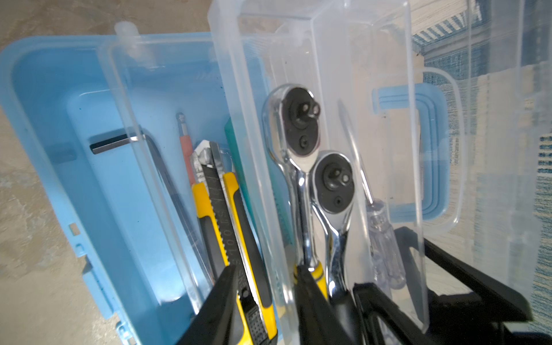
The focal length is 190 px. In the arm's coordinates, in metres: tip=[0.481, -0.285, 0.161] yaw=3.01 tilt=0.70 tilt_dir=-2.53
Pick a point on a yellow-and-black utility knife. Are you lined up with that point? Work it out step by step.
Yellow-and-black utility knife: pixel (227, 231)
Going straight down, the gripper lands at: (230, 247)
Offset right in the image ≈ -0.002 m
Offset up in the image ≈ 0.011 m
Image right, in the arm's axes = (cos(yaw), sin(yaw)) = (cos(3.01), sin(3.01)) = (-0.991, 0.131)
Image up, in the arm's axes = (-sin(yaw), cos(yaw)) = (-0.131, -0.991)
Move = offset right × image right + offset up × image up = -0.002 × (-0.991, 0.131) + 0.011 × (-0.131, -0.991) = (0.001, -0.011) m
New position = tip + move = (0.481, -0.285) + (0.001, -0.011) = (0.482, -0.296) m
Length of the move = √(0.001² + (-0.011)²) = 0.011 m
Lined up (within 0.02 m)? 0.011 < 0.02, so yes
